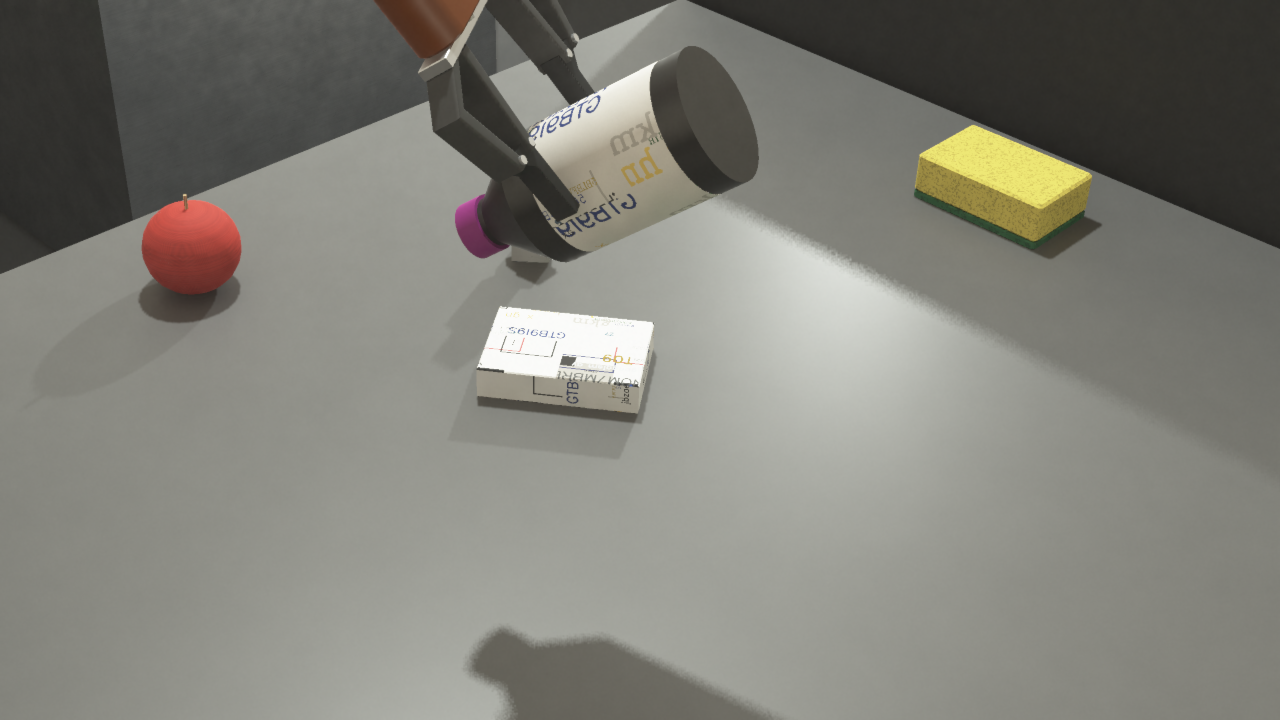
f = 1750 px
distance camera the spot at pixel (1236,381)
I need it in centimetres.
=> 113.2 cm
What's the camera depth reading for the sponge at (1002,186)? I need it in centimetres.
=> 125.6 cm
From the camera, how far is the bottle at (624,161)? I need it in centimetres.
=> 80.7 cm
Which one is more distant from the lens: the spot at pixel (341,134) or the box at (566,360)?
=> The spot at pixel (341,134)
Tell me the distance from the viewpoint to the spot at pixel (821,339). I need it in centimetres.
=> 115.6 cm
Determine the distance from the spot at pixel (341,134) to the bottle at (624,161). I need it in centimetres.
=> 182.4 cm
